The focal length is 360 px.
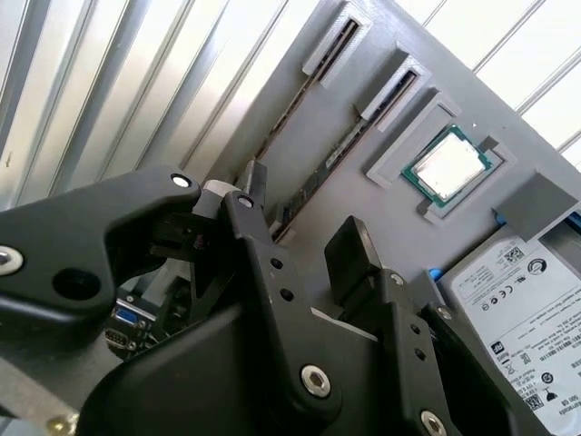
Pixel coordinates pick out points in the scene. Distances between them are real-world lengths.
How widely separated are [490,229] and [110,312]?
240mm

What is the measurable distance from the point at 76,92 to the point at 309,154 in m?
0.136

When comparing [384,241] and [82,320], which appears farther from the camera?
[384,241]

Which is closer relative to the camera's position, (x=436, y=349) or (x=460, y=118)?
(x=436, y=349)

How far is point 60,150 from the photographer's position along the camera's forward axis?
21.8 centimetres

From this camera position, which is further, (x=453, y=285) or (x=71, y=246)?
(x=453, y=285)

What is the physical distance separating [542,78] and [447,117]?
0.193 feet

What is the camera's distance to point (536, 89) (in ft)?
0.645

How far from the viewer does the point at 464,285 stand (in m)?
0.229

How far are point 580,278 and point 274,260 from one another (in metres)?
0.171

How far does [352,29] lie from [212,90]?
0.271ft

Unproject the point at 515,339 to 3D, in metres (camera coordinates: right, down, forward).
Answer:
(0.119, 0.064, 0.187)

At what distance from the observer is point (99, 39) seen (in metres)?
0.187

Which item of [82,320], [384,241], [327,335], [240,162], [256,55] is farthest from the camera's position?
[384,241]

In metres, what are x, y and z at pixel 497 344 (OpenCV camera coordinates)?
(0.113, 0.069, 0.193)

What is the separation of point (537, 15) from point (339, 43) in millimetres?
107

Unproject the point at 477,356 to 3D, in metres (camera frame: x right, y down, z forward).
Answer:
(0.052, 0.038, 0.098)

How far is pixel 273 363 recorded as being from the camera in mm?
63

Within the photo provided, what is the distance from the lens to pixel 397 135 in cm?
19.6

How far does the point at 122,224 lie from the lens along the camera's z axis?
7.8cm

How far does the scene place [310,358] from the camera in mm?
66

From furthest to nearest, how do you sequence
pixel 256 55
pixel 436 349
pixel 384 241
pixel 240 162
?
pixel 384 241
pixel 240 162
pixel 256 55
pixel 436 349

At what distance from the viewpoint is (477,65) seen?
0.190 metres
